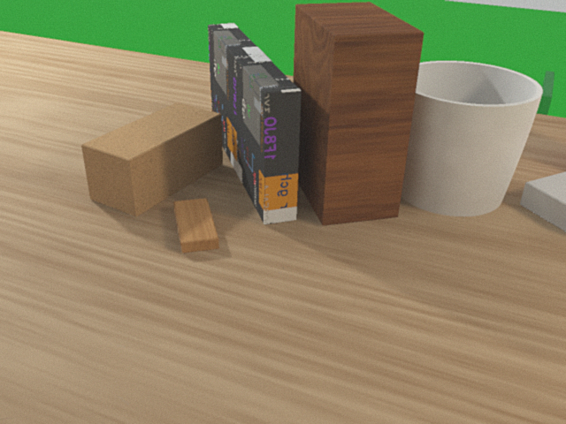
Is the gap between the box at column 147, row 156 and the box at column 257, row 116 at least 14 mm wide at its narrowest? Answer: No.
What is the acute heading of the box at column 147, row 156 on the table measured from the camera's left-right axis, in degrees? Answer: 58°.
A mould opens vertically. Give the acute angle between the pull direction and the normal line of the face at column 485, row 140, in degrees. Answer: 85°.
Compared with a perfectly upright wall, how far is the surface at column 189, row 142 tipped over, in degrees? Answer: 0°.
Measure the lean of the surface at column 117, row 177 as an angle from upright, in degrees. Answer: 0°.
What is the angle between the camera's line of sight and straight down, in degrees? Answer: 59°.
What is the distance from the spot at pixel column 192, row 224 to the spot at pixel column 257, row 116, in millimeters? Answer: 90 mm.
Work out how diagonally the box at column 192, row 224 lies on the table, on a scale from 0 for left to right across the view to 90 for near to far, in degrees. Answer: 76°.
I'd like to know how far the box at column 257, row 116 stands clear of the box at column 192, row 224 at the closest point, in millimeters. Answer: 35 mm.
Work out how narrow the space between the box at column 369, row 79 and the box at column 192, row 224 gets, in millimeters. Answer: 80 mm.
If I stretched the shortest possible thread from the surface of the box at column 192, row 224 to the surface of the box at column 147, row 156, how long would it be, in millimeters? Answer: 18 mm.
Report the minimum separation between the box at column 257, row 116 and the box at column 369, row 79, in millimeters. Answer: 17 mm.
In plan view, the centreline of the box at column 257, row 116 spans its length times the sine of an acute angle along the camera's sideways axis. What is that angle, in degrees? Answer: 18°.
